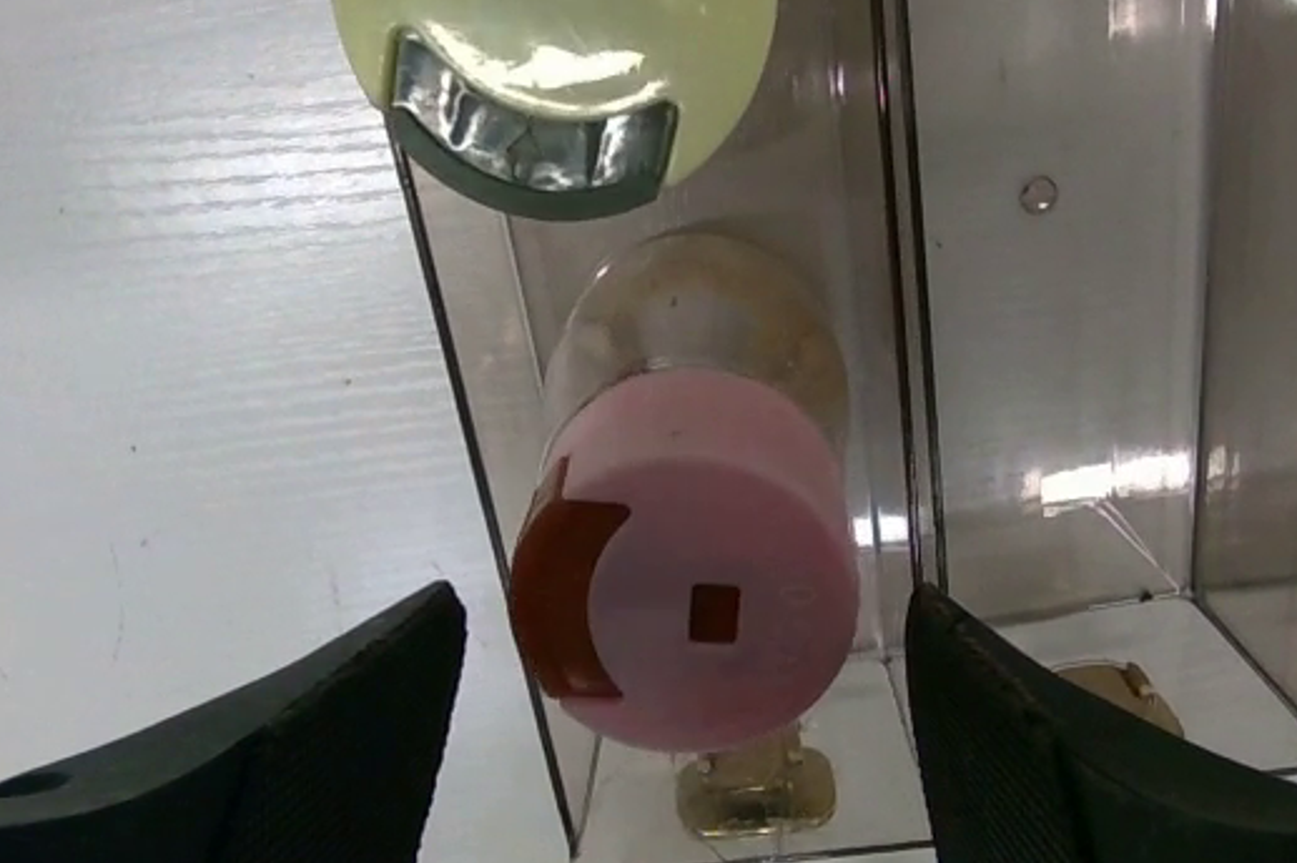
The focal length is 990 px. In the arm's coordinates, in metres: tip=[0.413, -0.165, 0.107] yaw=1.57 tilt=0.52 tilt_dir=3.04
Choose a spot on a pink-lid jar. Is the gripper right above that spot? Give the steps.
Pink-lid jar: pixel (696, 593)
Where the gripper would land: (677, 596)
Gap right in the picture ≈ 0.003 m
Gap up in the picture ≈ 0.010 m
Picture right, in the arm's axes = (cos(yaw), sin(yaw)) = (cos(1.57), sin(1.57)) = (0.001, 1.000)
Picture up, in the arm's axes = (-sin(yaw), cos(yaw)) = (-1.000, 0.001)
Move = gap right * picture right + gap up * picture up = 0.003 * (0.001, 1.000) + 0.010 * (-1.000, 0.001) = (-0.010, 0.003) m
Goal = tip + move = (0.413, -0.165) + (-0.010, 0.003) = (0.403, -0.162) m
Length of the move = sqrt((-0.010)^2 + 0.003^2) = 0.010 m
Lined up (within 0.02 m)? 0.010 < 0.02, so yes
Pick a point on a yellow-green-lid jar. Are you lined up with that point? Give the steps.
Yellow-green-lid jar: pixel (553, 28)
Where the gripper would land: (677, 596)
Gap right in the picture ≈ -0.012 m
Gap up in the picture ≈ 0.077 m
Picture right, in the arm's axes = (cos(yaw), sin(yaw)) = (cos(1.57), sin(1.57)) = (0.001, 1.000)
Picture up, in the arm's axes = (-sin(yaw), cos(yaw)) = (-1.000, 0.001)
Move = gap right * picture right + gap up * picture up = -0.012 * (0.001, 1.000) + 0.077 * (-1.000, 0.001) = (-0.077, -0.012) m
Goal = tip + move = (0.413, -0.165) + (-0.077, -0.012) = (0.336, -0.177) m
Length of the move = sqrt((-0.077)^2 + (-0.012)^2) = 0.078 m
Lined up (within 0.02 m)? 0.078 >= 0.02, so no
